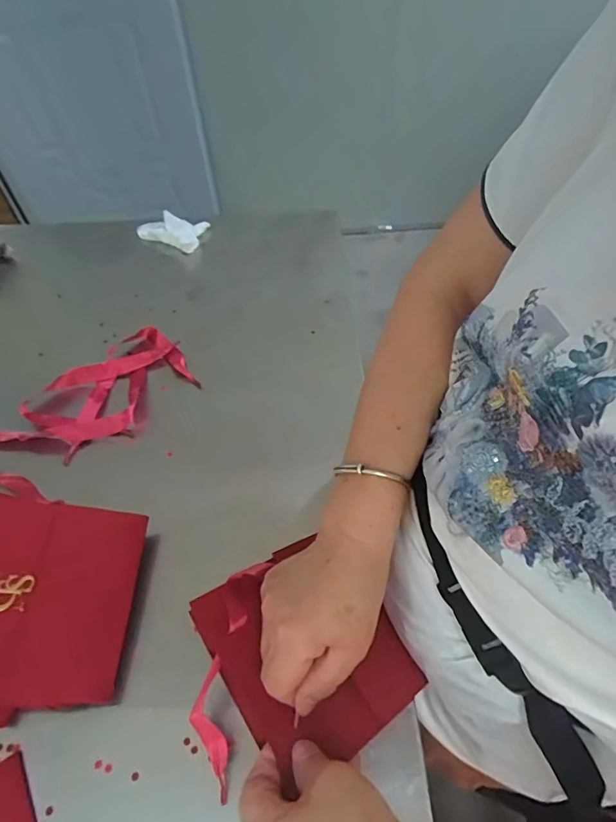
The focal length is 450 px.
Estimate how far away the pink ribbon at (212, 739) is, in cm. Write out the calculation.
Endpoints: (208, 671), (225, 805)
Physical size ≈ 9.1 cm
Size in pixels = √((225 − 208)² + (805 − 671)²) = 135 px
Depth = focal length × physical size ÷ size in pixels = 450 × 9.1 ÷ 135 = 30.3 cm
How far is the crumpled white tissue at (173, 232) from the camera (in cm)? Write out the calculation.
Endpoints: (139, 226), (199, 245)
Physical size ≈ 10.2 cm
Size in pixels = √((199 − 139)² + (245 − 226)²) = 63 px
Depth = focal length × physical size ÷ size in pixels = 450 × 10.2 ÷ 63 = 72.9 cm
